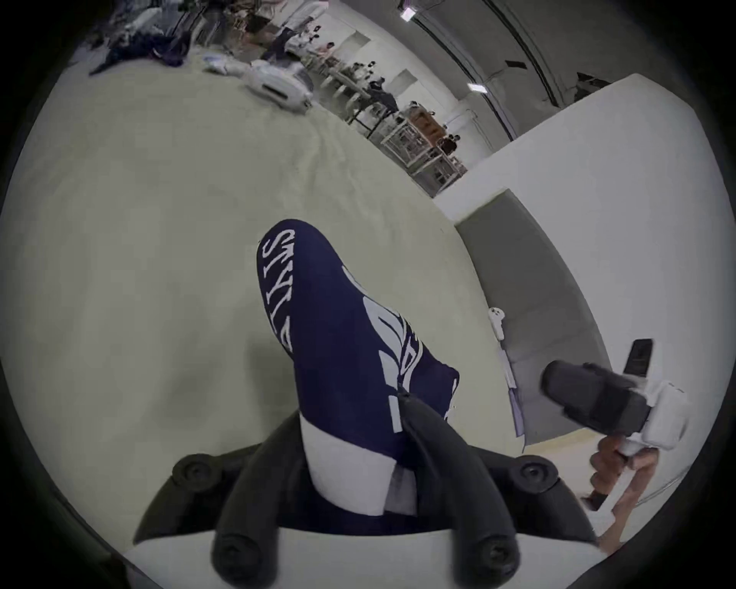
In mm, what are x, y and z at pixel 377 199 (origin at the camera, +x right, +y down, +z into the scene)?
(22, -220, 470)

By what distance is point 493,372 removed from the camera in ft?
1.718

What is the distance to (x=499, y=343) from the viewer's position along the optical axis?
703mm

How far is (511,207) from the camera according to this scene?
2.852 feet

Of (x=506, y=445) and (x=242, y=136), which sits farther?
(x=506, y=445)

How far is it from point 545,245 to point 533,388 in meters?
0.566

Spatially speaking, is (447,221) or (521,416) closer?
(521,416)

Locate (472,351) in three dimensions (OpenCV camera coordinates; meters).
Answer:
(0.247, 0.132, 0.471)

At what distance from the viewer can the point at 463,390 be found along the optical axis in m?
0.362

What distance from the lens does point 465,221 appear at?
3.528 feet

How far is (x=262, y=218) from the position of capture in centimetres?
21.8

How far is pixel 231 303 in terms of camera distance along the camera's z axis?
0.521ft

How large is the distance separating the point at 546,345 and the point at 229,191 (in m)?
0.926

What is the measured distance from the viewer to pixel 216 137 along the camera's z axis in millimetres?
205

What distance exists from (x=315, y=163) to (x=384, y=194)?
0.219 metres

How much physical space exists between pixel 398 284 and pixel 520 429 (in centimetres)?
66.7

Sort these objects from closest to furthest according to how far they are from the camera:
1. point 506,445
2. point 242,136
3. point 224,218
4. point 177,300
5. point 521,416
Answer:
point 177,300 < point 224,218 < point 242,136 < point 506,445 < point 521,416

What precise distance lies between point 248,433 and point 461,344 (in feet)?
1.416

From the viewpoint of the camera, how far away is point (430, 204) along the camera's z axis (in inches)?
35.19

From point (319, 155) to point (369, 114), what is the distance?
8.913ft

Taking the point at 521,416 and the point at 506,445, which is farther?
the point at 521,416

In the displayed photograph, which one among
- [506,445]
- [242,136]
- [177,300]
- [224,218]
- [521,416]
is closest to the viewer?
[177,300]

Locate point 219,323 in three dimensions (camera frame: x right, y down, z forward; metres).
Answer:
(-0.117, 0.022, 0.145)
